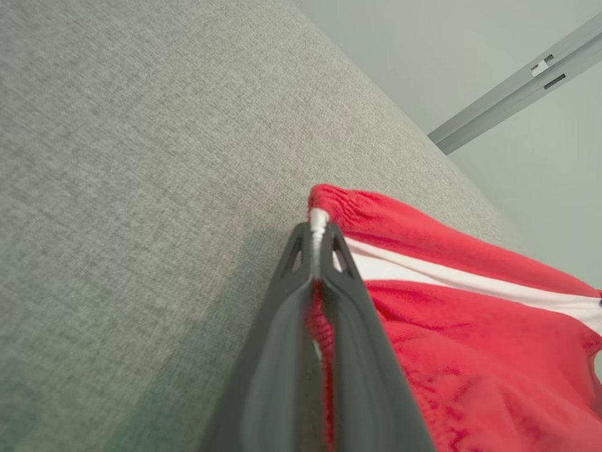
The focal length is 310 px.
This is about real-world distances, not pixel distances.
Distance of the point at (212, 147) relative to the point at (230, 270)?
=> 5.5 cm
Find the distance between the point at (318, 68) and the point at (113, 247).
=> 19.6 cm
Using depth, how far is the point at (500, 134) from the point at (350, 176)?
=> 57.8 cm
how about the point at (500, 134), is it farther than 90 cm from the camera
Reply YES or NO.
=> NO
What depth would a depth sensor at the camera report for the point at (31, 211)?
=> 8.7 cm
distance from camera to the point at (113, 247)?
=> 9.6 cm
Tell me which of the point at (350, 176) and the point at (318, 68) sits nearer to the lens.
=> the point at (350, 176)
